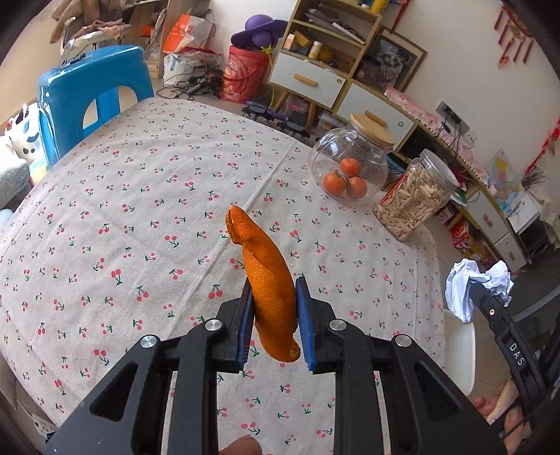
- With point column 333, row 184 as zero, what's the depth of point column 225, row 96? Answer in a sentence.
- Along the viewing axis, point column 225, row 96 lies beyond point column 333, row 184 by 76.2 cm.
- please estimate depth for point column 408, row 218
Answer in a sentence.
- The distance from the camera to point column 408, row 218 is 32.7 cm.
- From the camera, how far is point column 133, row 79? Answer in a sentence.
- Along the camera's viewing axis, point column 133, row 79 is 34.4 cm out.
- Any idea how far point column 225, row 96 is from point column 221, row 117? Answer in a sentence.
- The vector from point column 225, row 96 to point column 221, row 117 has a length of 94.1 cm.
